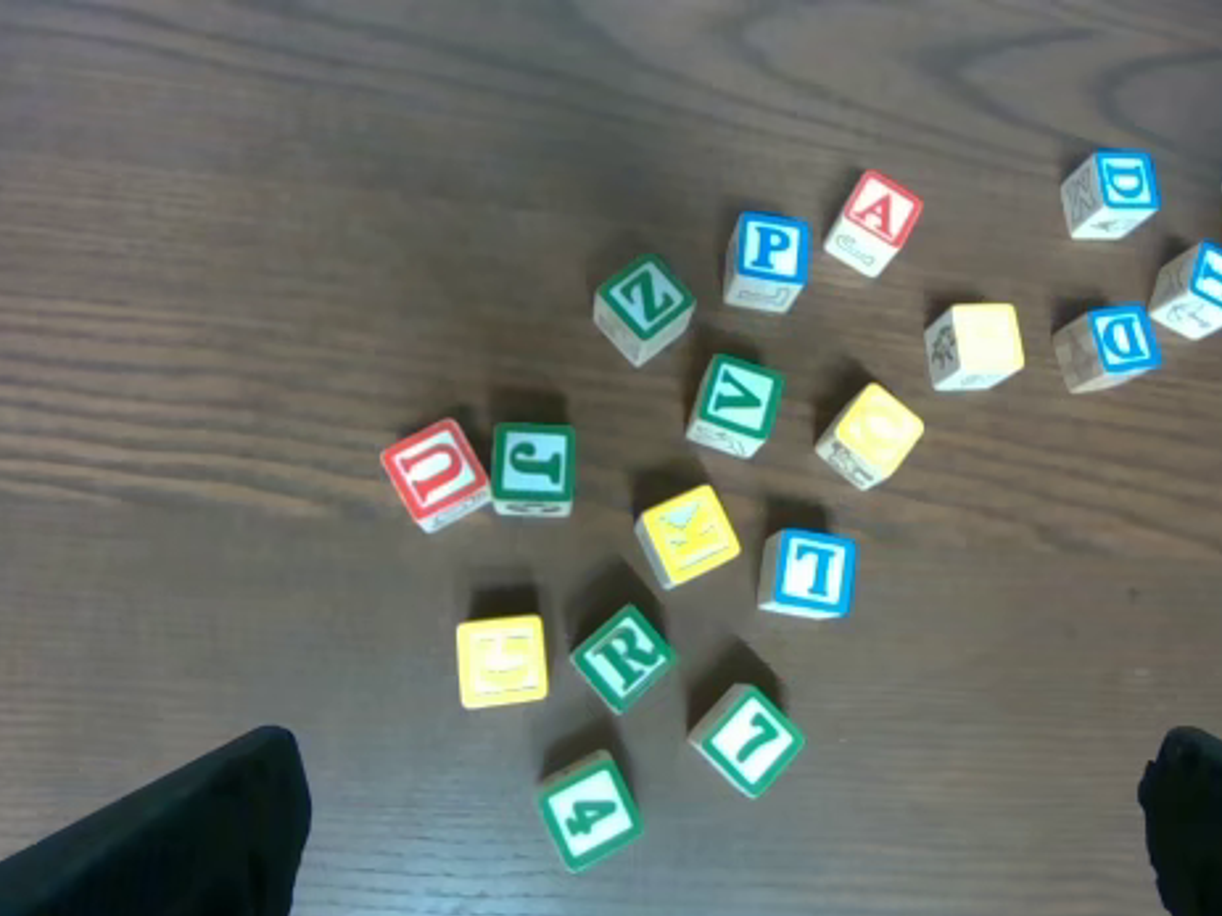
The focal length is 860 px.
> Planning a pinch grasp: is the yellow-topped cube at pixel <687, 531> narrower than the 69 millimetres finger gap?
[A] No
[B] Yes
B
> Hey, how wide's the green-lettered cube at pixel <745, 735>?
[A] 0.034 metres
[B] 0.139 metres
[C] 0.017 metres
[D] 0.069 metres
A
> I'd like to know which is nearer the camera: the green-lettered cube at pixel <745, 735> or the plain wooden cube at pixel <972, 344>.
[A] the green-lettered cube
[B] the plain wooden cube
A
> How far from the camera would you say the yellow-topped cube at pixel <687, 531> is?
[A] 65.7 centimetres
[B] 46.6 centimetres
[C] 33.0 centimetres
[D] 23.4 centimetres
C
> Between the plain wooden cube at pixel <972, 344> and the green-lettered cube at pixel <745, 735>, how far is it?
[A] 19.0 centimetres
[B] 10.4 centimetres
A
